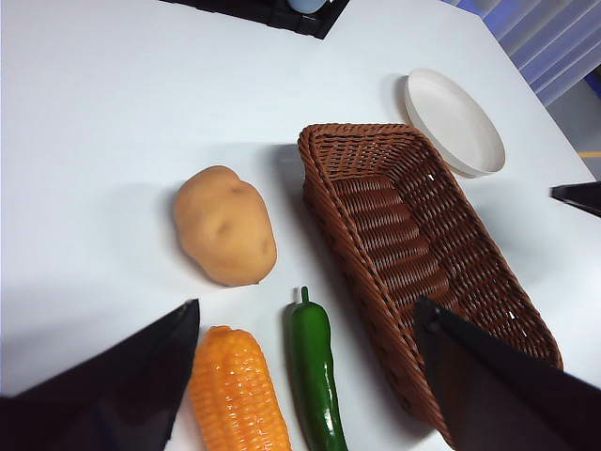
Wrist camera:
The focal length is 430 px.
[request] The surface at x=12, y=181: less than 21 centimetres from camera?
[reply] no
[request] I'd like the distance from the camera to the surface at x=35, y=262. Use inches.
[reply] 10.8
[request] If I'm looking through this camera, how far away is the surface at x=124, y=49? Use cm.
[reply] 40.5
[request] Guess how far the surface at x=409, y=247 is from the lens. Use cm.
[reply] 45.0
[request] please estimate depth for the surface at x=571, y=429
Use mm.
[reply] 67
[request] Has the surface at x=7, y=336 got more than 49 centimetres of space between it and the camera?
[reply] no
